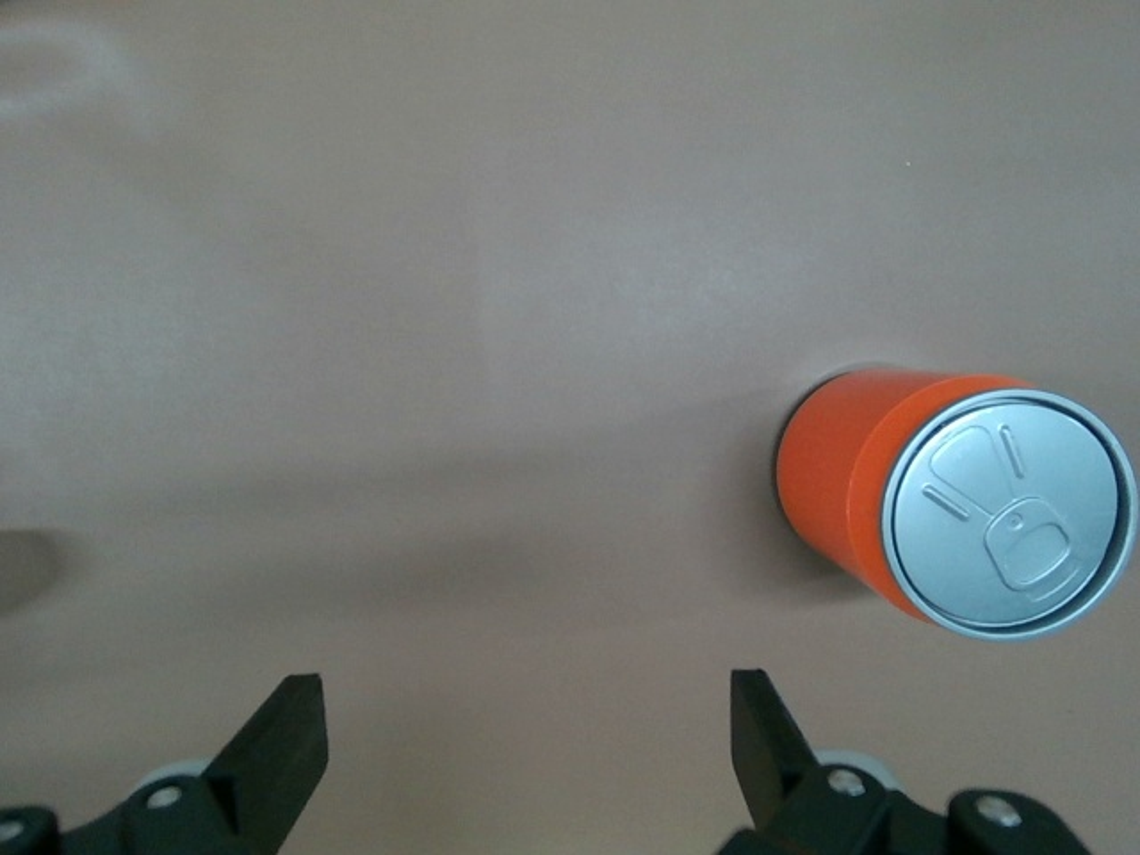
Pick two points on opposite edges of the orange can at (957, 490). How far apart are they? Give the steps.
True span: about 16.4 cm
Endpoints: (912, 615), (998, 377)
Span in pixels = sqrt((998 - 912)^2 + (615 - 377)^2) = 253 px
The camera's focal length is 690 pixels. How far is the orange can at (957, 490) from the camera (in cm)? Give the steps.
Depth = focal length * true span / span in pixels = 690 * 16.4 / 253 = 44.7 cm
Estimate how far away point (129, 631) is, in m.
0.660
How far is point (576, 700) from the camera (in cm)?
66.9
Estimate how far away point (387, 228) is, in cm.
61.4
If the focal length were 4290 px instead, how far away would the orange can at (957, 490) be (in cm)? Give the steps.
Depth = focal length * true span / span in pixels = 4290 * 16.4 / 253 = 278.1 cm
